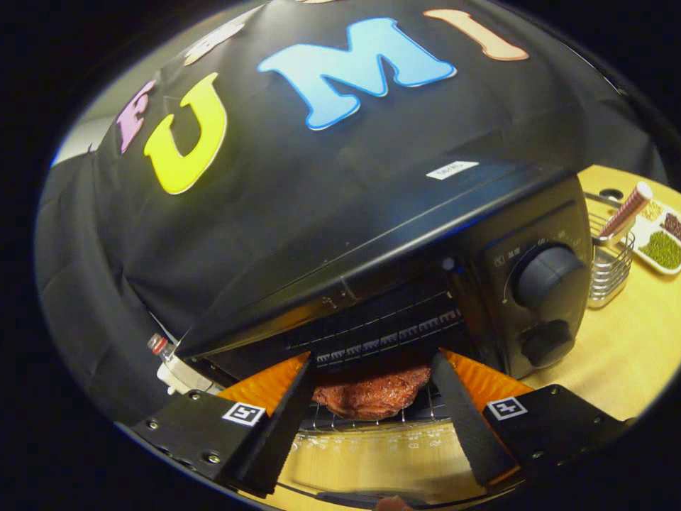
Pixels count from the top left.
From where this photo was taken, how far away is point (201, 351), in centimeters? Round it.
14
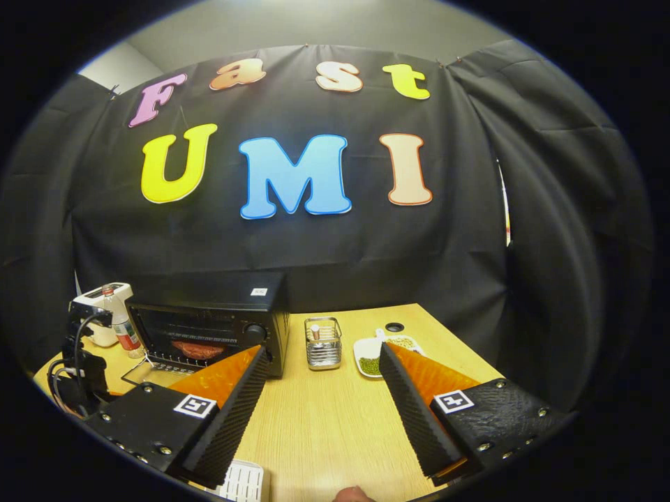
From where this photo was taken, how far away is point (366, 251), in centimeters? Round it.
72
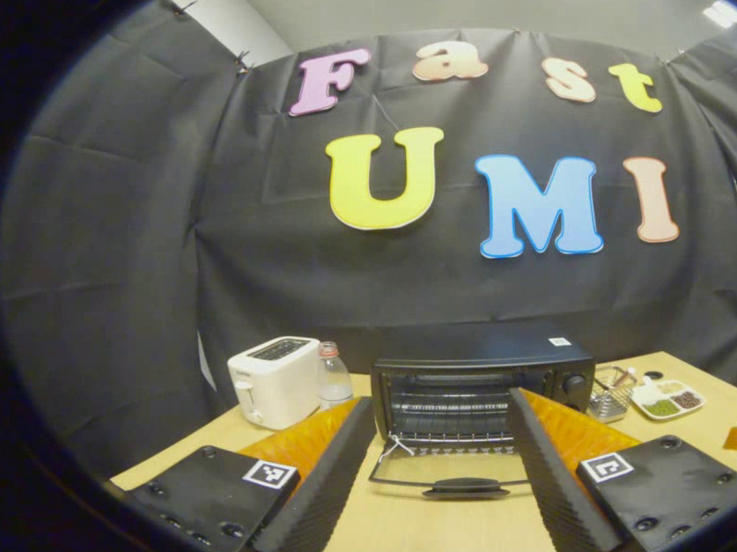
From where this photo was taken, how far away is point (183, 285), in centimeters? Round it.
83
